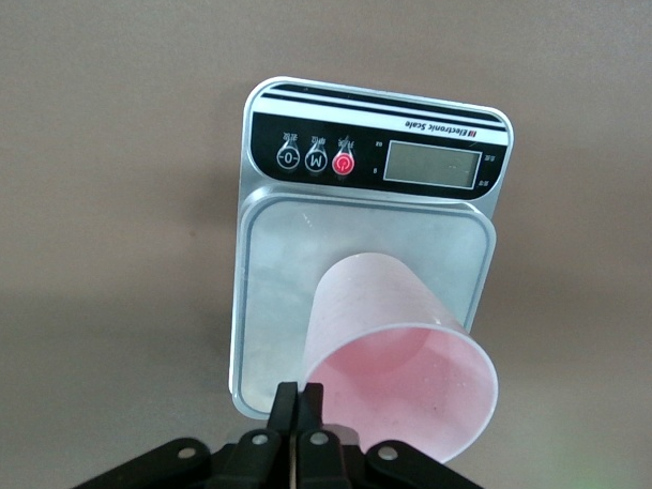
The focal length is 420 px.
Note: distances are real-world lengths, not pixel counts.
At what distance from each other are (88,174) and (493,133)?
0.222m

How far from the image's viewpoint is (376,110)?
0.709 ft

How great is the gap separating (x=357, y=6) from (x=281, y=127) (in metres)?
0.073

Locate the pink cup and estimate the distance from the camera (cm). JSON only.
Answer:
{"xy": [397, 353], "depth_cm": 21.5}

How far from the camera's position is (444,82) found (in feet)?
0.769

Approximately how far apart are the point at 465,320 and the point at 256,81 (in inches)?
7.25

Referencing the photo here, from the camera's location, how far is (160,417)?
290 mm

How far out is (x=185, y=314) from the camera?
0.263 metres

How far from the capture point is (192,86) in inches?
8.45

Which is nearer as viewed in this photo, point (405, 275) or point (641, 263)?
point (405, 275)

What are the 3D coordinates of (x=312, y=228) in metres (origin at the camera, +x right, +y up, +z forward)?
(-0.007, 0.008, 0.221)

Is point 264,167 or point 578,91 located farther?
point 578,91

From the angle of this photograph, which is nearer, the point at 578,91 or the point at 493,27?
the point at 493,27

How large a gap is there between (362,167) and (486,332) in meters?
0.166

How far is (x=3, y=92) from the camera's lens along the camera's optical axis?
0.665ft

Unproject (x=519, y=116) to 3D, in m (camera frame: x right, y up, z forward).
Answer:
(0.116, 0.077, 0.248)

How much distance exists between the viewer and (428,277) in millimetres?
240

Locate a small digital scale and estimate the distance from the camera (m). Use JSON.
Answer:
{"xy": [290, 268], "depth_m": 0.227}

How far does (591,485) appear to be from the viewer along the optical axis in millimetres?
399
